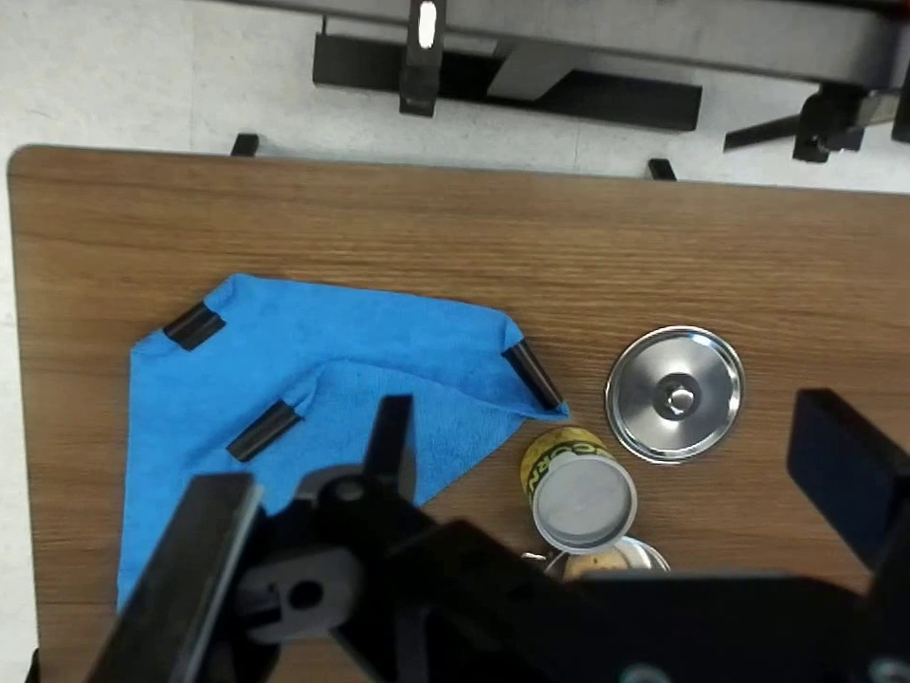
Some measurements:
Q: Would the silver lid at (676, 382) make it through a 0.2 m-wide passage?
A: yep
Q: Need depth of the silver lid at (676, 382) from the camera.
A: ~0.481 m
